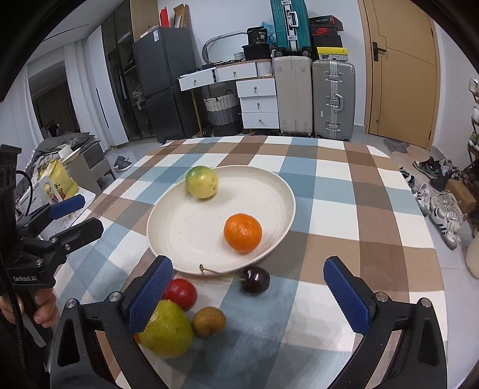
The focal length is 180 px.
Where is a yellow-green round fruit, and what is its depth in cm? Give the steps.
Pixel: (201, 182)
Edge pixels: (199, 165), (204, 199)
Size in pixels = √((204 − 199)² + (199 − 165)²) = 34 px
Real size ≈ 5.1 cm
Depth = focal length × real size ÷ size in pixels = 180 × 5.1 ÷ 34 = 27.0 cm
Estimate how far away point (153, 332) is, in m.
0.10
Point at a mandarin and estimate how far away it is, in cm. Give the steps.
Pixel: (242, 233)
Edge pixels: (227, 219), (258, 245)
Size in pixels = √((258 − 227)² + (245 − 219)²) = 40 px
Real size ≈ 4.3 cm
Depth = focal length × real size ÷ size in pixels = 180 × 4.3 ÷ 40 = 19.4 cm
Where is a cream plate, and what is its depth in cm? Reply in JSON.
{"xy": [168, 227], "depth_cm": 23.9}
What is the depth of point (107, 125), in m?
2.56
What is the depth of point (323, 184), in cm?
28.6
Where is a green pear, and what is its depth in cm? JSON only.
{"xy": [166, 332], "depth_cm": 10.3}
